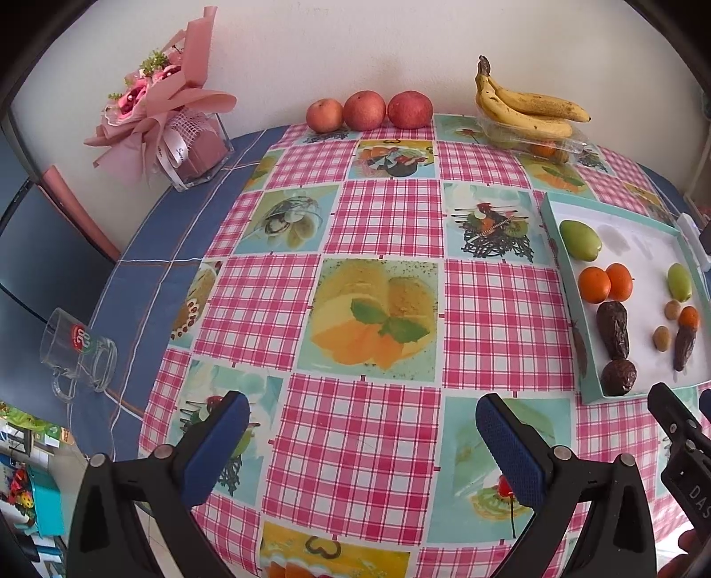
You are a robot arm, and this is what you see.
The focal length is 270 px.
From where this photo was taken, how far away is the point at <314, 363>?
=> 22.0 centimeters
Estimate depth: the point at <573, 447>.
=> 14.8 centimeters
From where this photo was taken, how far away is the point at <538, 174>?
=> 28.1 centimeters
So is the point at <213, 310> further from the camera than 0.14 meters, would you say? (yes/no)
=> yes
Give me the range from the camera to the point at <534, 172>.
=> 28.5 centimeters
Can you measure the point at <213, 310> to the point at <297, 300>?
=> 10.0 centimeters
